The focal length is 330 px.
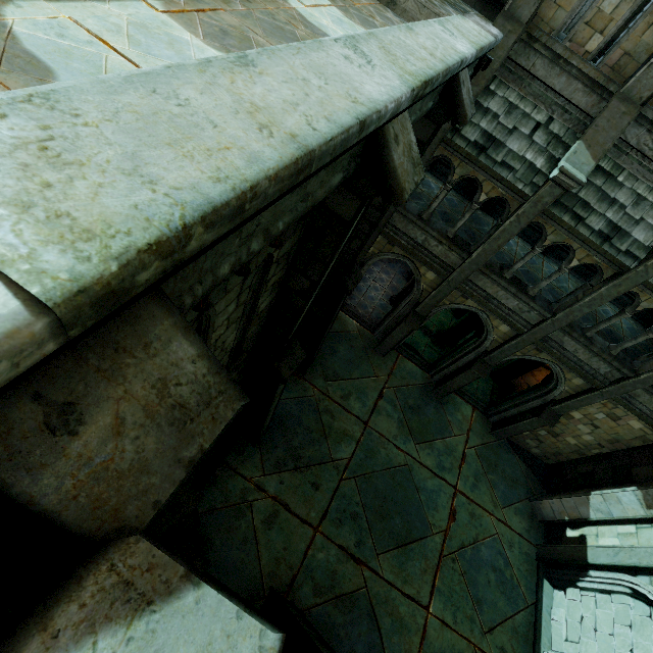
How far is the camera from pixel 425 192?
1352 cm

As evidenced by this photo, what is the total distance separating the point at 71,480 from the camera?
1054 millimetres

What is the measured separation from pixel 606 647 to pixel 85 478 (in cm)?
1535

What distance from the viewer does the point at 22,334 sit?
2.62 ft

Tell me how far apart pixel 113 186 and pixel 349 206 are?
282cm

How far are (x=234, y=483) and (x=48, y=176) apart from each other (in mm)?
10591

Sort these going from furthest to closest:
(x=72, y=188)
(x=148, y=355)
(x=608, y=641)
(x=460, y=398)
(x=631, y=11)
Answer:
(x=460, y=398) > (x=608, y=641) > (x=631, y=11) > (x=148, y=355) > (x=72, y=188)

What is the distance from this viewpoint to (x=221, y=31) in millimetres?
3371

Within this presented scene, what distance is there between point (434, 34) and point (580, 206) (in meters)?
6.61

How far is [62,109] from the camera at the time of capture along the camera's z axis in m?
1.19

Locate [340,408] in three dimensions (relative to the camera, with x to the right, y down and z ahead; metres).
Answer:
(0.53, 3.17, 12.62)

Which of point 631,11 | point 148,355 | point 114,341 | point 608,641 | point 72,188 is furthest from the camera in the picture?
point 608,641

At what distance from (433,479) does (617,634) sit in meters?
6.24

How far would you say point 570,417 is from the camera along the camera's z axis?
12.5m

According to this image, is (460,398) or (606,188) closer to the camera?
(606,188)

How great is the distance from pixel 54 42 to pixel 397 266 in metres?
17.6

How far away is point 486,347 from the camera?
12508 mm

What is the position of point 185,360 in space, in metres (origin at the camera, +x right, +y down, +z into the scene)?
(-0.59, 0.14, 1.37)

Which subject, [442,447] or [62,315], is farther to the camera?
[442,447]

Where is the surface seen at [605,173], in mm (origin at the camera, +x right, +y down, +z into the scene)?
(7004, -3829, 8195)

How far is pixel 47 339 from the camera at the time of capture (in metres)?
0.87

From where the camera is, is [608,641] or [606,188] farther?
[608,641]

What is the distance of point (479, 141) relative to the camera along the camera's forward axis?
27.6 ft
